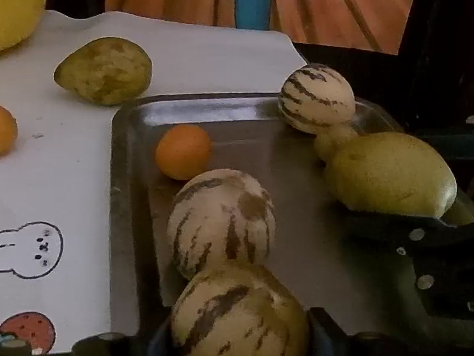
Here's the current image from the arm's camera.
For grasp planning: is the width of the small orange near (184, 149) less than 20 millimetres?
No
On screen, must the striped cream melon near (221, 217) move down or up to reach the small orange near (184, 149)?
Up
